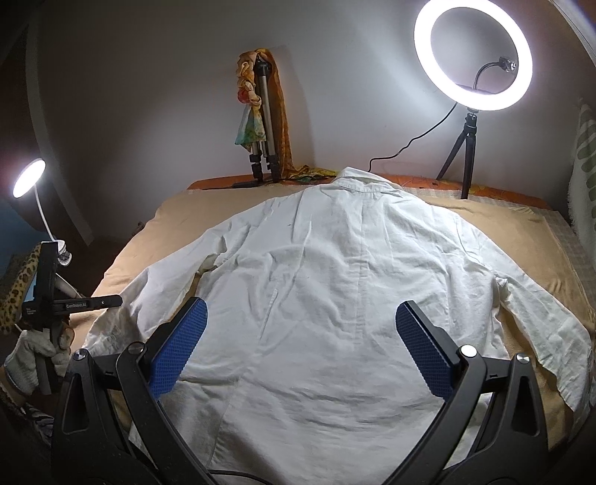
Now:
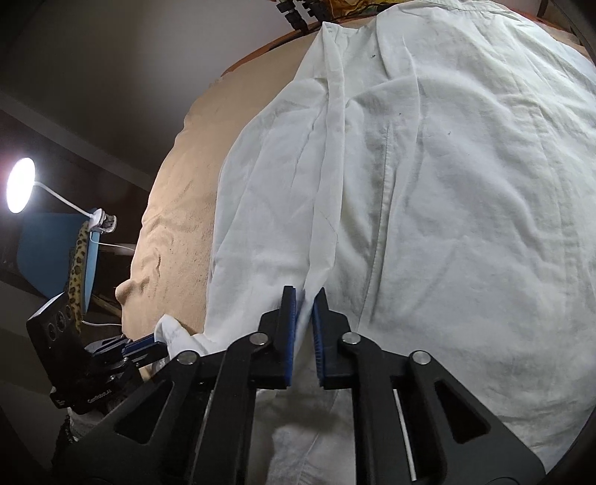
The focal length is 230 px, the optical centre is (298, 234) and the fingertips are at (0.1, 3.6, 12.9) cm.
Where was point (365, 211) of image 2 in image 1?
[261, 306]
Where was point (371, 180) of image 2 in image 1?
[266, 293]
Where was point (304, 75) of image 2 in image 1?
[247, 223]
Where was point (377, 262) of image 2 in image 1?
[262, 326]
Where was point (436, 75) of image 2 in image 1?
[315, 245]
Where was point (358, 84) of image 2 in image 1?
[274, 242]
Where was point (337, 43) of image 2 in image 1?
[273, 208]
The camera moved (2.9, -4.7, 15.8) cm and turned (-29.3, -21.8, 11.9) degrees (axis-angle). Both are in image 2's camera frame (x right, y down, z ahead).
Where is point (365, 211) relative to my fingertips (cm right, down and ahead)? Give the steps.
Same point in image 1: (261, 306)
Lens distortion: too large to triangulate
Estimated depth ≈ 12.4 cm
Right of the camera ≈ 3.8 cm
Down from the camera ≈ -1.3 cm
Offset = (right, down, depth) − fingertips = (3.8, -1.3, 12.4) − (0.1, 3.6, 12.9) = (3.7, -4.9, -0.5) cm
Between the fingers? no
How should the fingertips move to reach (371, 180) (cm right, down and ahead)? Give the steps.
Same point in image 1: (266, 293)
Lens distortion: too large to triangulate
Estimated depth ≈ 12.7 cm
Right of the camera ≈ 4.2 cm
Down from the camera ≈ -3.2 cm
Offset = (right, down, depth) − fingertips = (4.2, -3.2, 12.7) − (0.1, 3.6, 12.9) = (4.1, -6.8, -0.2) cm
Between the fingers? no
